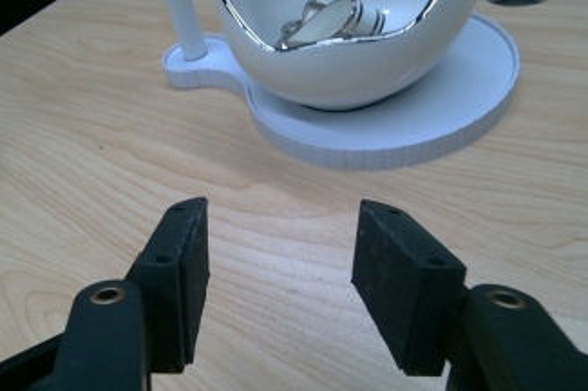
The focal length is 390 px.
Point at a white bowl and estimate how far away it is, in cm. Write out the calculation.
Position in the image: (331, 75)
Edges: (234, 55), (442, 55)
Size in the image = 442 - 234 = 208 px
True size ~ 10.6 cm
Distance = focal length * true size / size in the image = 390 * 10.6 / 208 = 19.9 cm
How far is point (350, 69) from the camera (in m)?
0.185
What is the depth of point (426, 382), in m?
0.148
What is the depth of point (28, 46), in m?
0.462
